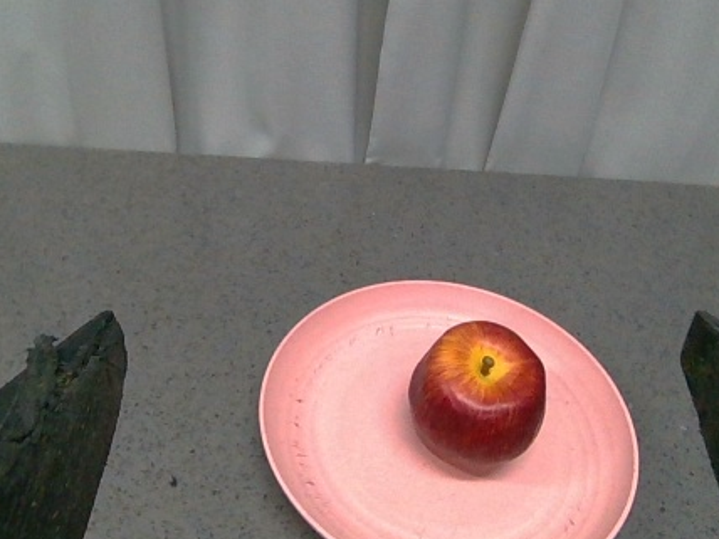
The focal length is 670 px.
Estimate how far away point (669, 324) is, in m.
0.53
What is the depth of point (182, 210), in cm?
61.6
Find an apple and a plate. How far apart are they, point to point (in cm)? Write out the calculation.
Apple: at (476, 393), depth ≈ 36.4 cm
Plate: at (442, 529), depth ≈ 36.8 cm
Gap across the image ≈ 7.8 cm
Depth gap = 36.8 − 36.4 = 0.4 cm
Straight-line distance = √(gap across the image² + depth gap²) = √(7.8² + 0.4²) = 7.8 cm
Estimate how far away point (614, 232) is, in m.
0.63
